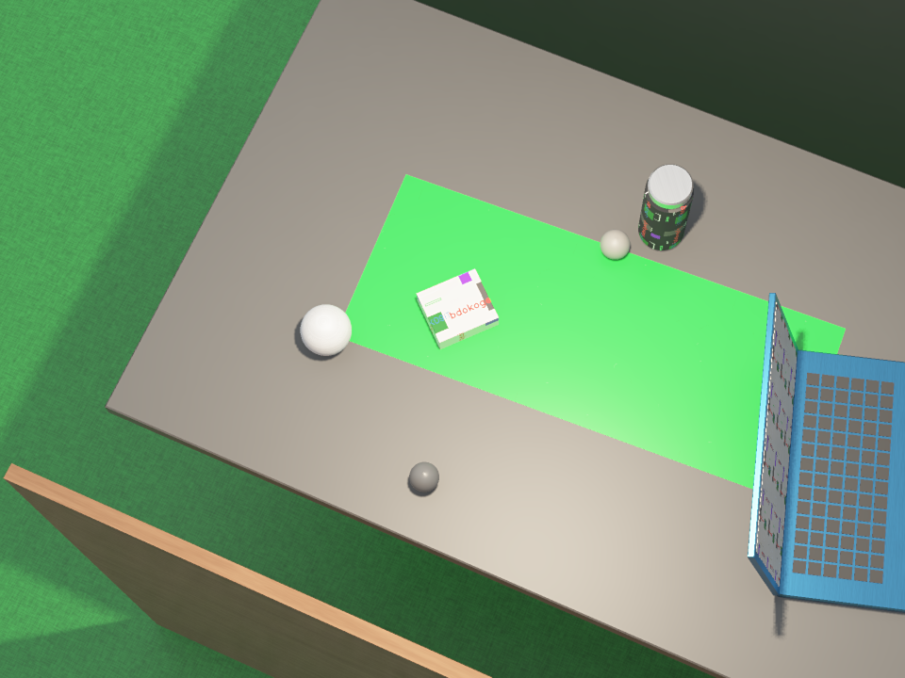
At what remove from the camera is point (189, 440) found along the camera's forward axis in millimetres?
2322

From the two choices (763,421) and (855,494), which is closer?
(763,421)

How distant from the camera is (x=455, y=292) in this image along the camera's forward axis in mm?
2346

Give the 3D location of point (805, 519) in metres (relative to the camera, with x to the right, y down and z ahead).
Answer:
(0.443, 0.226, 2.251)

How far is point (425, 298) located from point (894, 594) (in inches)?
27.55

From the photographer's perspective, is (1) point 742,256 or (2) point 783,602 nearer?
(2) point 783,602

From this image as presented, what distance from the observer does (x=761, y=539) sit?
82.08 inches

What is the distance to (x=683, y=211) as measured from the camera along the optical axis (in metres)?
2.27

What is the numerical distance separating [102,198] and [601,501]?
4.673ft

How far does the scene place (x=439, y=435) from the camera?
91.10 inches

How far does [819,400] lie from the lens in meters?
2.30

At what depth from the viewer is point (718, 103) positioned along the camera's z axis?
279.6 centimetres

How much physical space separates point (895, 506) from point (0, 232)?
1795 millimetres

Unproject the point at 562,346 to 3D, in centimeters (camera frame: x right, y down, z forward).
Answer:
(14.4, 0.9, 234.8)

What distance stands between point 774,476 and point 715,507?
0.13 metres

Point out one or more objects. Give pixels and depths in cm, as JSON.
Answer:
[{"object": "jar", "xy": [666, 207], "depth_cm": 225.4}]

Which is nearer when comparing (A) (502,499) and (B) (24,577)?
(A) (502,499)

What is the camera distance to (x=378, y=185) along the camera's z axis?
7.976 ft
